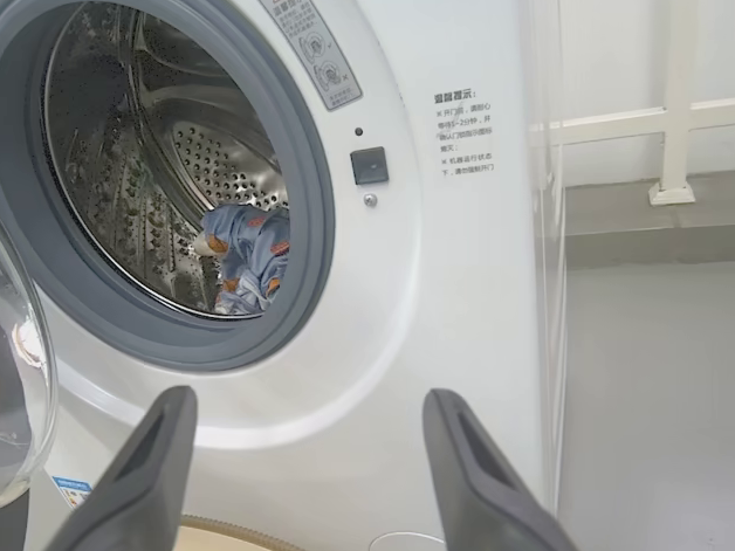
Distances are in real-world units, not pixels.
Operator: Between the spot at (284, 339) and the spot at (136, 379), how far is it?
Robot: ~18.2 centimeters
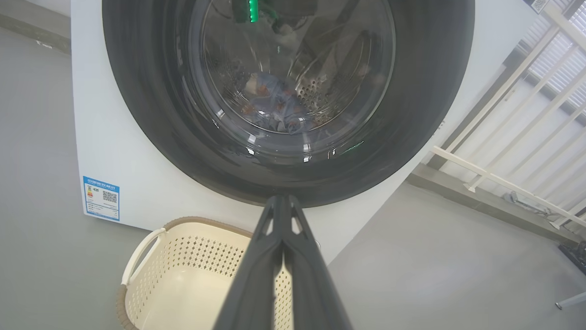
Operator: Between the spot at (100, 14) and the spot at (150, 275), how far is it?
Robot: ~42.2 centimeters
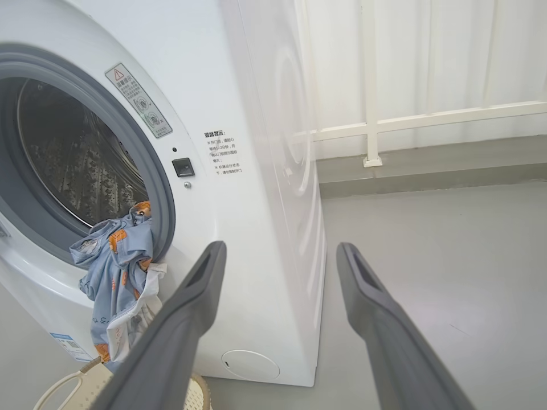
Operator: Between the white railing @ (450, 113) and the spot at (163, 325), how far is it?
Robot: ~115.3 centimeters
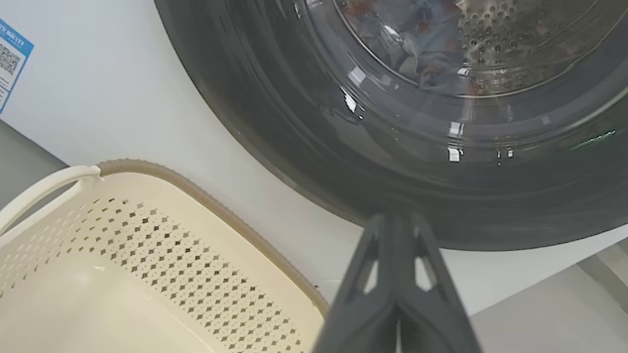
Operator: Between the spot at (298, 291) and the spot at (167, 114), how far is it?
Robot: ~21.4 centimeters
